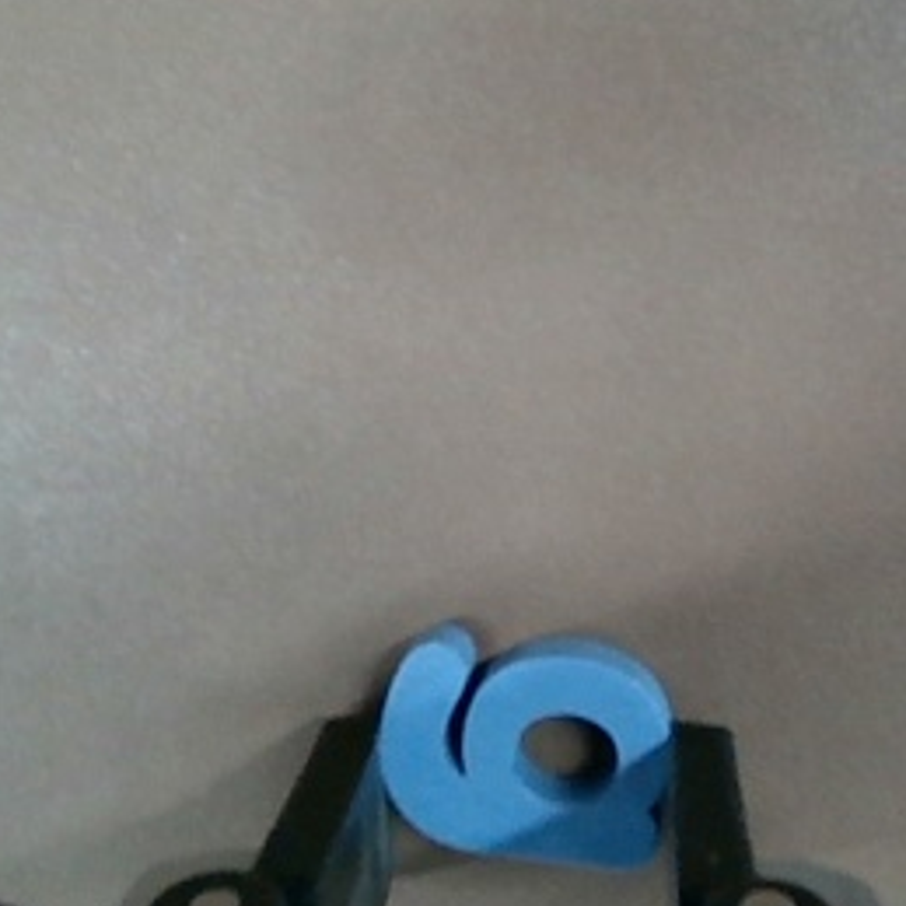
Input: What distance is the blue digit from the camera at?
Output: 151 mm
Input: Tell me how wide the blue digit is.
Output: 32 mm
